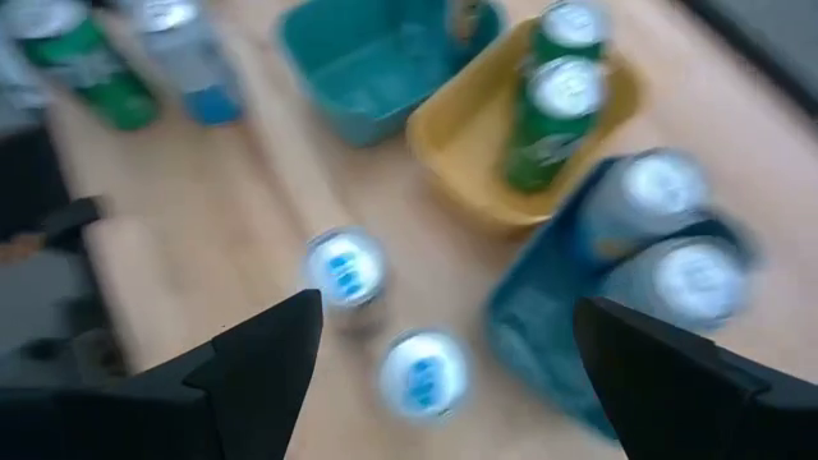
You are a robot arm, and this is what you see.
If someone behind the camera can't find the blue can at pixel column 177, row 33, should I say check to the left or right of the green Sprite can at pixel column 569, row 33?
Answer:
Left.
To keep a tool well away from the blue can at pixel column 177, row 33, on which side of the green Sprite can at pixel column 569, row 33 should it wait, right or left in the image?
Answer:
Right.
